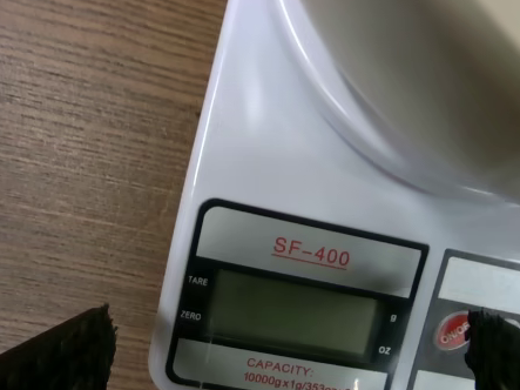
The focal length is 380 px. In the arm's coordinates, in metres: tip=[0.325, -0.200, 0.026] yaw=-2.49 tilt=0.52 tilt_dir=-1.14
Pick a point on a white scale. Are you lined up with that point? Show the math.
White scale: pixel (333, 267)
Where the gripper would land: (288, 318)
Error right in the image ~ 0.012 m
Error up in the image ~ 0.015 m
Image right, in the arm's axes = (cos(yaw), sin(yaw)) = (cos(-2.49), sin(-2.49)) = (-0.795, -0.606)
Image up, in the arm's axes = (-sin(yaw), cos(yaw)) = (0.606, -0.795)
Move = error right * image right + error up * image up = 0.012 * (-0.795, -0.606) + 0.015 * (0.606, -0.795) = (0.000, -0.019) m
New position = tip + move = (0.325, -0.200) + (0.000, -0.019) = (0.325, -0.219) m
Length of the move = sqrt(0.000**2 + (-0.019)**2) = 0.019 m
Lined up (within 0.02 m)? 0.019 < 0.02, so yes
